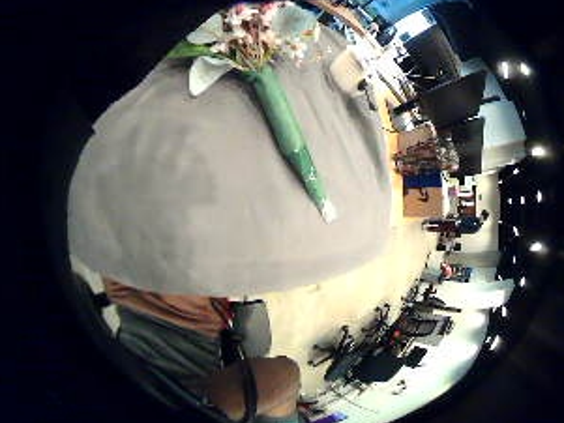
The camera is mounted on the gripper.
Depth-wise, which is further back, the point at (195, 240) or the point at (341, 210)?
Answer: point at (341, 210)
please estimate depth for the point at (216, 87)
In centimeters, please.
Answer: 13.7
Can you tell how far the point at (180, 281) is from the camera (centimeters)?
Answer: 13.7
What depth does the camera see the point at (317, 214) at (centimeters)?
Answer: 21.9
Say the depth of the point at (250, 165). In centimeters, please.
Answer: 16.9
